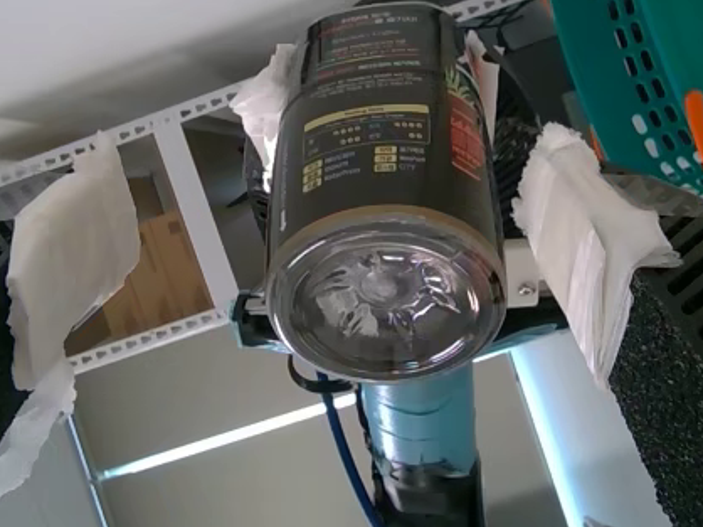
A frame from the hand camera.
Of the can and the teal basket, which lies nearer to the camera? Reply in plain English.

It looks like the can is nearer.

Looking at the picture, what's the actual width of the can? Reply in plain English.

The can: about 6cm.

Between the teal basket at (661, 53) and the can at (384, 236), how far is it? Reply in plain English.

I get 44cm.

